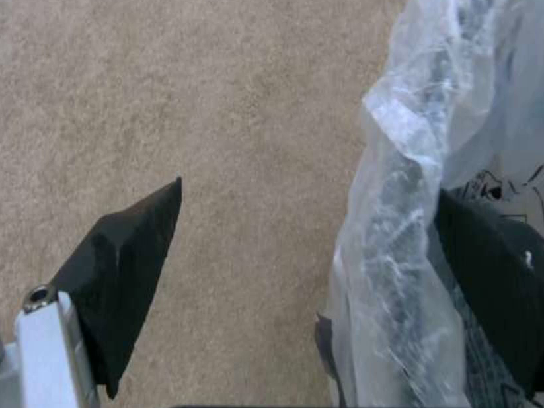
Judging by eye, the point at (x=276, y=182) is 37.4 centimeters from the camera.
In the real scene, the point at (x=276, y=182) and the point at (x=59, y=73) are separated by 30.5 centimeters, point to point.
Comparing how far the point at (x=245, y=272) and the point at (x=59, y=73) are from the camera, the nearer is the point at (x=245, y=272).
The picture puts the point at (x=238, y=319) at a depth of 35.3 centimeters.
